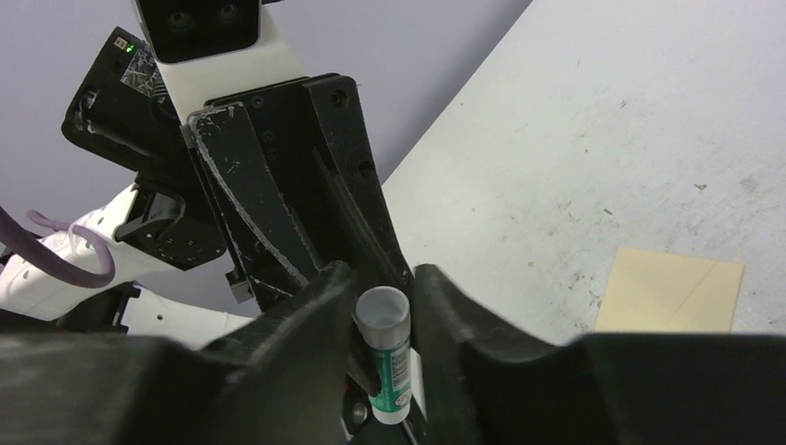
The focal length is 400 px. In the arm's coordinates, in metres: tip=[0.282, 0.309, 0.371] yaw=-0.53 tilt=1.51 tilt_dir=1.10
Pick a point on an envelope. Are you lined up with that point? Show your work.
Envelope: pixel (672, 291)
Going straight down, the gripper lands at: (399, 280)
Gap right in the image: about 0.061 m
Gap up in the image: about 0.100 m (measured parallel to the ground, though from here the point appears below the landing spot)
Image right, in the arm's axes = (cos(yaw), sin(yaw)) = (cos(-0.53), sin(-0.53)) = (0.863, -0.506)
Image up, in the arm's axes = (-sin(yaw), cos(yaw)) = (0.506, 0.863)
Move = gap right * image right + gap up * image up = 0.061 * (0.863, -0.506) + 0.100 * (0.506, 0.863) = (0.103, 0.055) m
Goal = tip + move = (0.282, 0.309) + (0.103, 0.055) = (0.385, 0.364) m
Distance to move = sqrt(0.103^2 + 0.055^2) = 0.117 m
Lined up (within 0.02 m)? 0.117 >= 0.02, so no
